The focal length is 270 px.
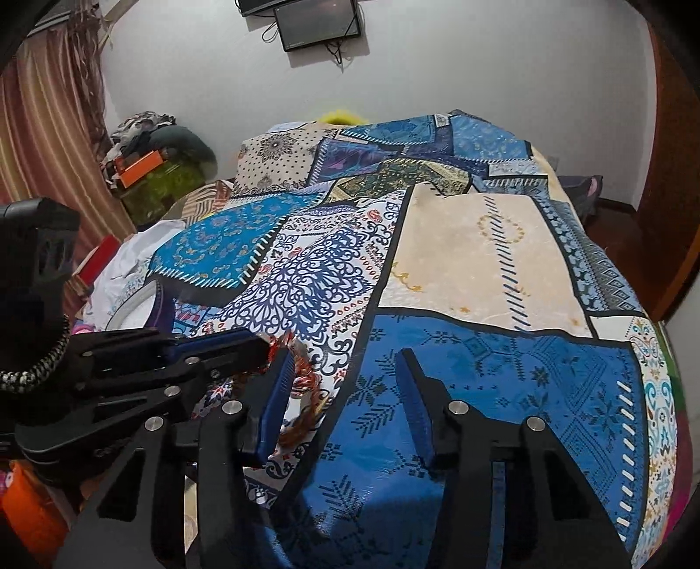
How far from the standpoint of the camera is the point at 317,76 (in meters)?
1.07

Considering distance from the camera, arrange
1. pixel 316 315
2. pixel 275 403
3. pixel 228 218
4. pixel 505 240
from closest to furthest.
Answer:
pixel 275 403, pixel 316 315, pixel 505 240, pixel 228 218

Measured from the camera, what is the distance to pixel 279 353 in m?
0.11

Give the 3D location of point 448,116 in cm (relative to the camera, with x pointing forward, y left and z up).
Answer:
(61.1, -30.4, 49.3)

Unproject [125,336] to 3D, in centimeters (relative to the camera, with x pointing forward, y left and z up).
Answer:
(12.9, 13.7, -2.9)

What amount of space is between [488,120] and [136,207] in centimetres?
214.3

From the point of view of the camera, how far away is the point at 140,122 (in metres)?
1.08

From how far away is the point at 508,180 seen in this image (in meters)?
0.41

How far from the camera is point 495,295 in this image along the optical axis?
178mm

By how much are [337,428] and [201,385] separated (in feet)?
0.21

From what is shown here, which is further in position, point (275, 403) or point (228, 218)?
point (228, 218)

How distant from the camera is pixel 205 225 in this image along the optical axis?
38.2cm

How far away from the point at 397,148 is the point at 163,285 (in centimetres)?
59.5

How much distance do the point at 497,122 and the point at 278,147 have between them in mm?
1204

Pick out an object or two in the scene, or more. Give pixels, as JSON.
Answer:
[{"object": "red cords", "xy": [302, 372]}, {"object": "dark screen", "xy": [319, 22]}]

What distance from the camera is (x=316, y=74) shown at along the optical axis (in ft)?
3.50

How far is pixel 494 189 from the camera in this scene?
0.39m
